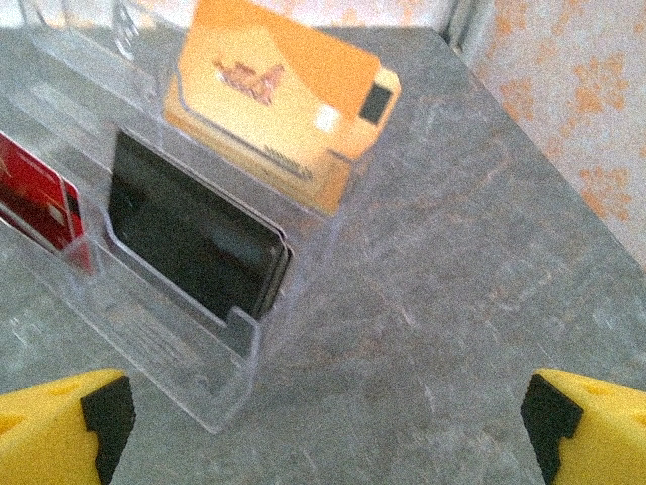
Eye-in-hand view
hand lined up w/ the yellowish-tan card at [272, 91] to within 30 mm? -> no
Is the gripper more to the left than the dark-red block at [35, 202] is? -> no
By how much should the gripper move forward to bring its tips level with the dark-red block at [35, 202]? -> 110 mm
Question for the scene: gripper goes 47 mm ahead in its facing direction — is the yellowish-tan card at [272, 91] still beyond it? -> yes
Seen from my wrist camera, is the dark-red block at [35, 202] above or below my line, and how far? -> up 5 mm
